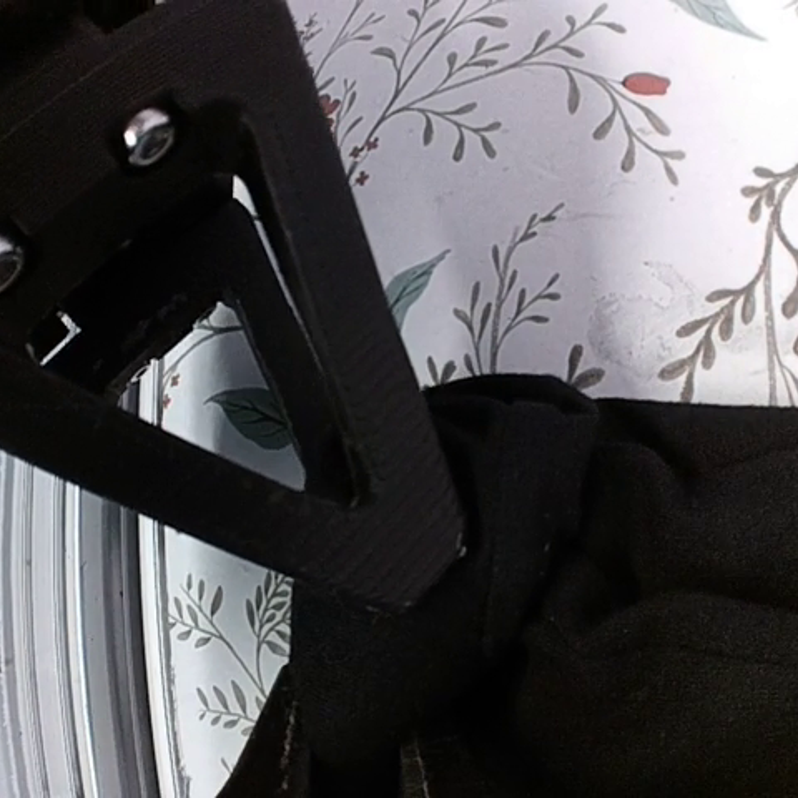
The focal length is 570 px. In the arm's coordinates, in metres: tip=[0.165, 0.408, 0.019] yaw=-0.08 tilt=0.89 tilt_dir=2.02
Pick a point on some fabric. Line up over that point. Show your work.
Fabric: pixel (717, 281)
Where the gripper would land: (355, 683)
Offset right in the picture ~ 0.072 m
Offset up in the picture ~ 0.068 m
Picture right, in the arm's axes = (cos(yaw), sin(yaw)) = (cos(-0.08), sin(-0.08)) = (0.997, -0.080)
Picture up, in the arm's axes = (-sin(yaw), cos(yaw)) = (0.080, 0.997)
Move = offset right * picture right + offset up * picture up = 0.072 * (0.997, -0.080) + 0.068 * (0.080, 0.997) = (0.077, 0.062) m
Target = tip + move = (0.165, 0.408) + (0.077, 0.062) = (0.242, 0.470) m
Distance to move = sqrt(0.077**2 + 0.062**2) = 0.099 m
Lined up to begin with (within 0.02 m)? 0.099 >= 0.02, so no
